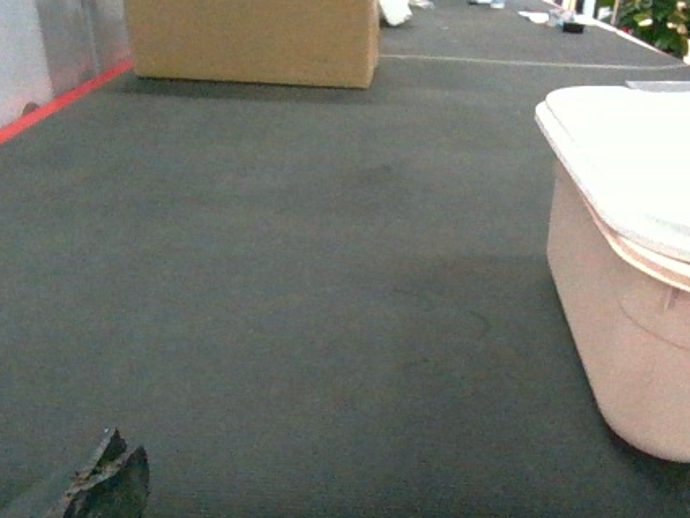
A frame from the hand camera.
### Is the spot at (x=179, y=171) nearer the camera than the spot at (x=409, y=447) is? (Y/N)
N

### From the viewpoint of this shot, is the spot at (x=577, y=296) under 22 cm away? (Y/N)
N

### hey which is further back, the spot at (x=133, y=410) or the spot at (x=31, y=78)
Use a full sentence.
Of the two, the spot at (x=133, y=410) and the spot at (x=31, y=78), the farther is the spot at (x=31, y=78).

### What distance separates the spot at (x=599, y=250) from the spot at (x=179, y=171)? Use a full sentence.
The Euclidean distance from the spot at (x=599, y=250) to the spot at (x=179, y=171) measures 58.3 cm.

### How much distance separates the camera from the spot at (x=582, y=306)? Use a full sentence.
The picture puts the spot at (x=582, y=306) at a depth of 46.1 cm.

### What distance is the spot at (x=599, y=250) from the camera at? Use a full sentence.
By my estimate, the spot at (x=599, y=250) is 41.1 cm from the camera.

